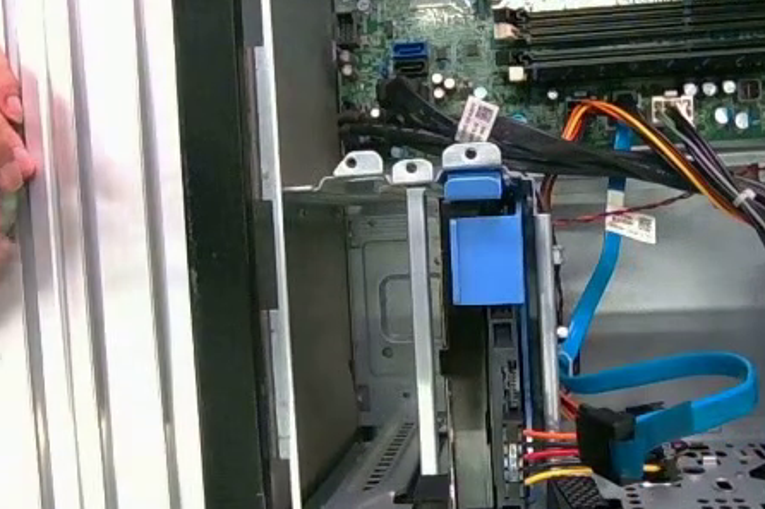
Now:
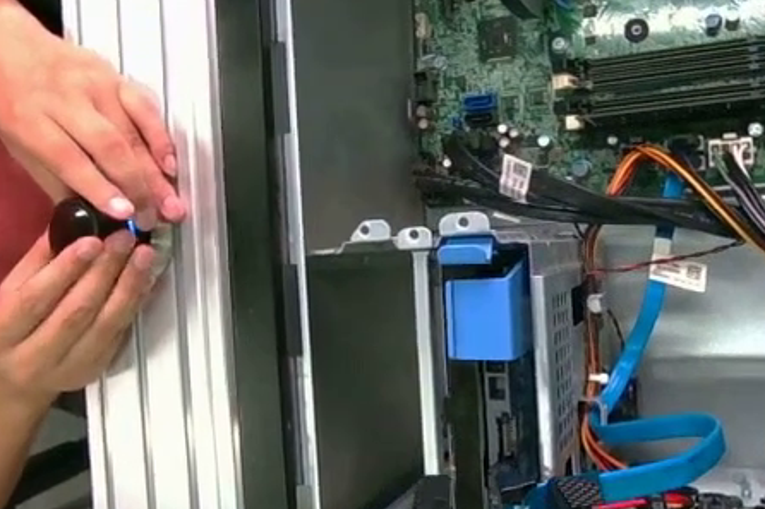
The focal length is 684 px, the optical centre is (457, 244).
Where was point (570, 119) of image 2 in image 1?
[514, 69]
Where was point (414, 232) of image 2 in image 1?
[411, 164]
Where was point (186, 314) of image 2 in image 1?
[36, 289]
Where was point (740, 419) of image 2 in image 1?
hidden
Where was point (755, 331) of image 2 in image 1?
[678, 286]
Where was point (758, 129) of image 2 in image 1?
[693, 89]
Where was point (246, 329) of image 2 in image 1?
[208, 278]
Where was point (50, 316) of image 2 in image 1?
out of view
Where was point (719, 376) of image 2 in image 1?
[644, 331]
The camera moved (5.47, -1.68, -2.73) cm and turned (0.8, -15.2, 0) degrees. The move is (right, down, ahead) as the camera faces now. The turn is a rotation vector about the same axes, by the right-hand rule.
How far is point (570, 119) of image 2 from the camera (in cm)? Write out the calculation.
In image 1: (514, 69)
Lens distortion: small
Corrected for the turn = (514, 69) rotated by (-0.8, 15.2, 0) degrees = (705, 69)
Disparity in x = 705 - 570 = 135 px
Pixels from centre = 705 - 457 = 248 px
Depth = (focal length * move right - pixels from centre * move ahead) / disparity = (684 * 5.47 - 248 * (-2.73)) / 135 = (3741.48 - (-677.04)) / 135 = 4418.52 / 135 = 32.7 cm
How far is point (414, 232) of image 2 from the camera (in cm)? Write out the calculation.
In image 1: (411, 164)
Lens distortion: small
Corrected for the turn = (411, 164) rotated by (-0.8, 15.2, 0) degrees = (594, 172)
Disparity in x = 594 - 414 = 180 px
Pixels from centre = 594 - 457 = 137 px
Depth = (focal length * move right - pixels from centre * move ahead) / disparity = (684 * 5.47 - 137 * (-2.73)) / 180 = (3741.48 - (-374.01)) / 180 = 4115.49 / 180 = 22.9 cm
